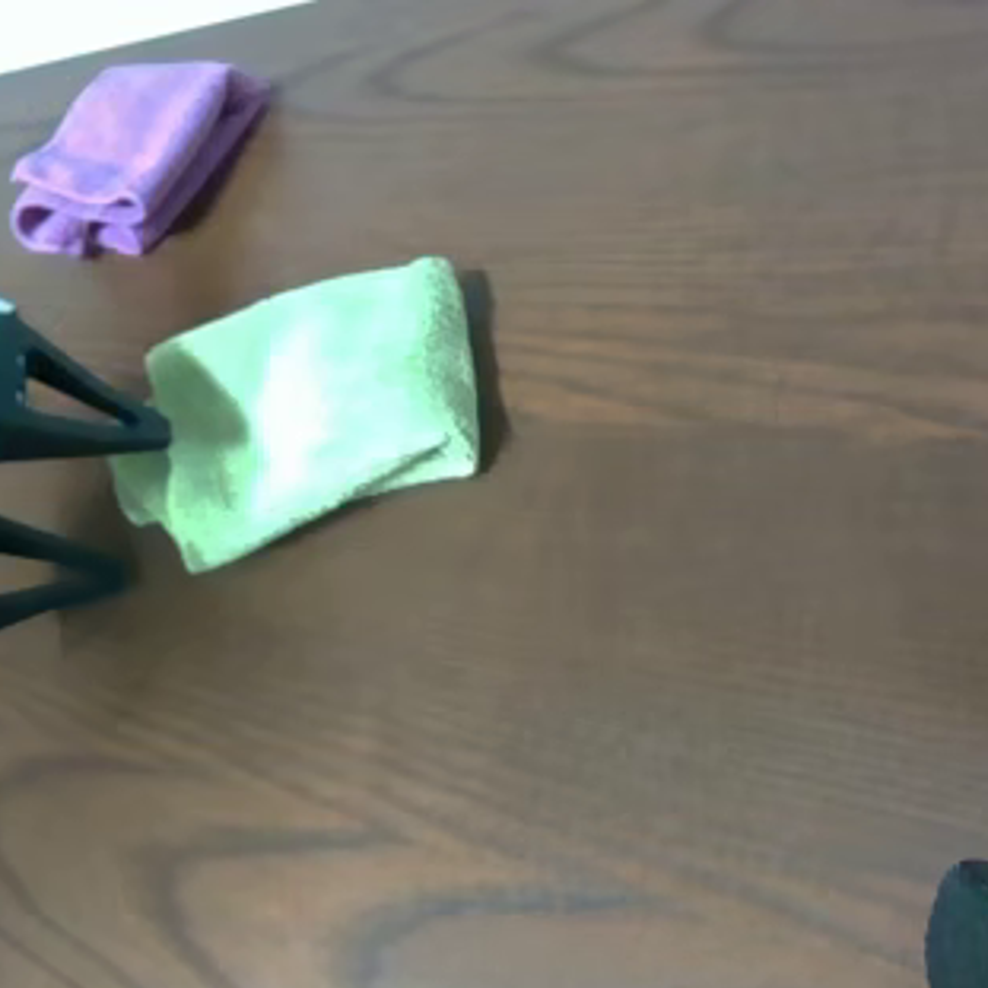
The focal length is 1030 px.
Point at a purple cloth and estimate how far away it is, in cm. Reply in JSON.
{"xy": [157, 122], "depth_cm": 62.9}
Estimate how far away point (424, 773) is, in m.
0.370
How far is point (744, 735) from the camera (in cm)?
32.7
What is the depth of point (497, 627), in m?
0.387
